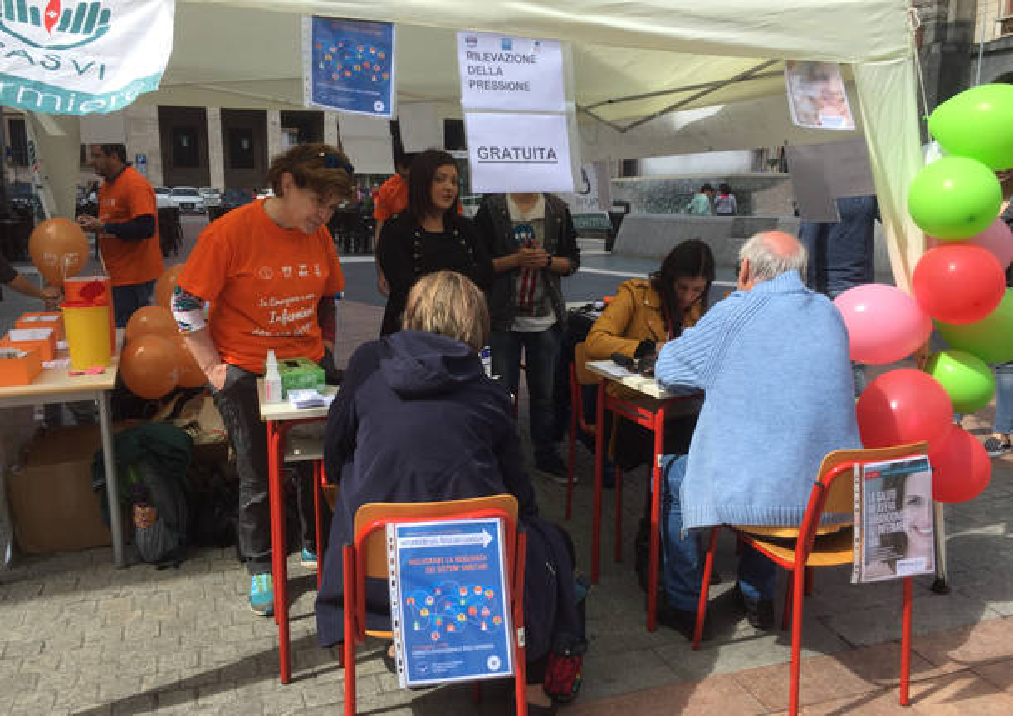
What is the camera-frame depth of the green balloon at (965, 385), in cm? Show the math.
Edges: (942, 350), (983, 408)
True size parallel to the image plane ≈ 26.6 cm
Size in pixels = √((983 - 942)² + (408 - 350)²) = 71 px
Focal length ≈ 820 px
Depth = focal length · true size / size in pixels = 820 · 26.6 / 71 = 307.2 cm
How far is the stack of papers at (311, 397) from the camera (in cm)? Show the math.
Edges: (287, 399), (335, 395)
True size parallel to the image plane ≈ 15.6 cm
Size in pixels = √((335 - 287)² + (399 - 395)²) = 48 px
Depth = focal length · true size / size in pixels = 820 · 15.6 / 48 = 266.5 cm
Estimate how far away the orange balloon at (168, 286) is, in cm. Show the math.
Edges: (176, 263), (162, 306)
True size parallel to the image plane ≈ 25.3 cm
Size in pixels = √((176 - 162)² + (306 - 263)²) = 45 px
Depth = focal length · true size / size in pixels = 820 · 25.3 / 45 = 461.0 cm
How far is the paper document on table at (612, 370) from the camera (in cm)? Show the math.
Edges: (585, 364), (639, 376)
True size parallel to the image plane ≈ 21.9 cm
Size in pixels = √((639 - 585)² + (376 - 364)²) = 55 px
Depth = focal length · true size / size in pixels = 820 · 21.9 / 55 = 326.5 cm
